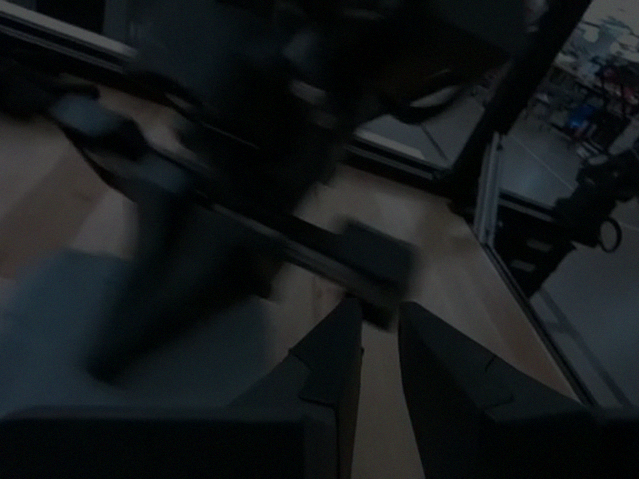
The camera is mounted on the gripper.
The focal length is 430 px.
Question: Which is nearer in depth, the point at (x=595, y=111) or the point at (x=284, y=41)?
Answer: The point at (x=284, y=41).

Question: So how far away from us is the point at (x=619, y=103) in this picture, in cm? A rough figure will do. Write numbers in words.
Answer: Three hundred thirty-nine centimetres.

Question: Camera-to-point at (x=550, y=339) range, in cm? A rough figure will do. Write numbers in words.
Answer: Forty-one centimetres.

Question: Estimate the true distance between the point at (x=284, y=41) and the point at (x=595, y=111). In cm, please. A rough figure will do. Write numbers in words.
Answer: Four hundred seventeen centimetres.

